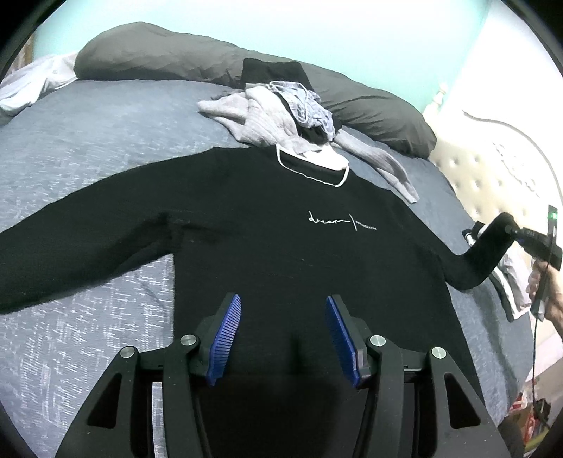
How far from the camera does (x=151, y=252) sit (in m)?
0.17

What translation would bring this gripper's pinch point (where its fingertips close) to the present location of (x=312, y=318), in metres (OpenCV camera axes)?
(0.030, 0.042, 0.071)

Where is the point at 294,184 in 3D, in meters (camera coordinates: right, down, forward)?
(0.019, -0.088, 0.336)

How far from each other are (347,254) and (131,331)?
10.18 inches

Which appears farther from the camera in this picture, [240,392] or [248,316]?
[248,316]

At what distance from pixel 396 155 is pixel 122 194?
104.9 cm

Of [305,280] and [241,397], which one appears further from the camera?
[305,280]

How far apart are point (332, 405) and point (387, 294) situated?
0.529 ft

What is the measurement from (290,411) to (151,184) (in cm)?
26.8

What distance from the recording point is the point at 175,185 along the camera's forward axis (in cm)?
23.1

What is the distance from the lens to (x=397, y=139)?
33.91 inches

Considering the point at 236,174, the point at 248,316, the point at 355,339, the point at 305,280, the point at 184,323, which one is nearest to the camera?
the point at 355,339

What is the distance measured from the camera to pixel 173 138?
320 millimetres

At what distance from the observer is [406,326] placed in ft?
0.75

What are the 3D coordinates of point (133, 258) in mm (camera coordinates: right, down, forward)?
(-135, 16, 162)

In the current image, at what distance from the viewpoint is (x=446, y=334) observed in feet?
0.80

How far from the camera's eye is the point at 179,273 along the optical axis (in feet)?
0.57

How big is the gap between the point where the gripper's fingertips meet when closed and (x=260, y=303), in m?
0.07

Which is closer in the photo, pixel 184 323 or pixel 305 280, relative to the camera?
pixel 184 323

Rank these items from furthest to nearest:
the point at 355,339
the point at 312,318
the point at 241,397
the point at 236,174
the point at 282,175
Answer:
the point at 282,175
the point at 236,174
the point at 312,318
the point at 241,397
the point at 355,339

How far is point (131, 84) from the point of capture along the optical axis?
0.45 m

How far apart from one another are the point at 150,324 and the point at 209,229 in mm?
108

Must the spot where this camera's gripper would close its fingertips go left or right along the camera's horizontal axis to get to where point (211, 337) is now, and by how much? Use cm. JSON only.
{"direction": "left", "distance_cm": 2.9}

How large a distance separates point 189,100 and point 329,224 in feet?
1.71

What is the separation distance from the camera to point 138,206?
0.590ft

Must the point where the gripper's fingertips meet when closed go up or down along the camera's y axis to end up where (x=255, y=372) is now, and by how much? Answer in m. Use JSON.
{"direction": "down", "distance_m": 0.072}

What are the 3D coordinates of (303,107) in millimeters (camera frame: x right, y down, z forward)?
(53, -335, 475)
